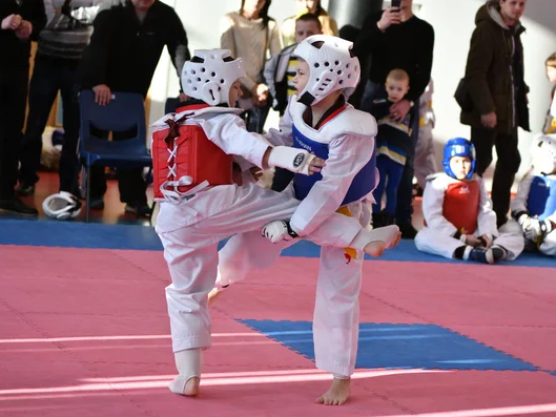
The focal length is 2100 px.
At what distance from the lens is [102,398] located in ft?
25.3

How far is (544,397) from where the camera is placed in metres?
8.95

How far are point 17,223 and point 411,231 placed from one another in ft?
13.3

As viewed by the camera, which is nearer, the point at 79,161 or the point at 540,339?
the point at 540,339

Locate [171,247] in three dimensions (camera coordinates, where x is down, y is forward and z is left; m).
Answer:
(0.15, 8.02, 0.41)

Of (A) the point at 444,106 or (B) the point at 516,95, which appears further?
(A) the point at 444,106

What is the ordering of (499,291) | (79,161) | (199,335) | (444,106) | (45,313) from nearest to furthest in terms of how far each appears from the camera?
(199,335) < (45,313) < (499,291) < (79,161) < (444,106)

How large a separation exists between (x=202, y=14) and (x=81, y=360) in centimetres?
1669

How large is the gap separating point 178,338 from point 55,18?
945 cm

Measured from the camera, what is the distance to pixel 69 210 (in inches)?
633

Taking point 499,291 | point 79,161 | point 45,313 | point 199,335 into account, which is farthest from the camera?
point 79,161

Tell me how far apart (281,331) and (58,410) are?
3.31 metres

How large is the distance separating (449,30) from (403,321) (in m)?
16.3

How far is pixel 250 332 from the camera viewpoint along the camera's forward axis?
10361mm

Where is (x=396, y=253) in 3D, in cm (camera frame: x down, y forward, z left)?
(35, 1612, -91)

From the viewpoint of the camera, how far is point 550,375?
9804 mm

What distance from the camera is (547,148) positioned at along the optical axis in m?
17.8

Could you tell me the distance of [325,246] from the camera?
8171 mm

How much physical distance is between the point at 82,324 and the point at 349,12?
10598 millimetres

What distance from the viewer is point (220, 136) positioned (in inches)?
307

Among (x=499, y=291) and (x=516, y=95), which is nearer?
(x=499, y=291)

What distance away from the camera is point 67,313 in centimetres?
1043

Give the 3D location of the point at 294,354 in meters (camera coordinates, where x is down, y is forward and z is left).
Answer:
(0.67, 9.69, -0.08)
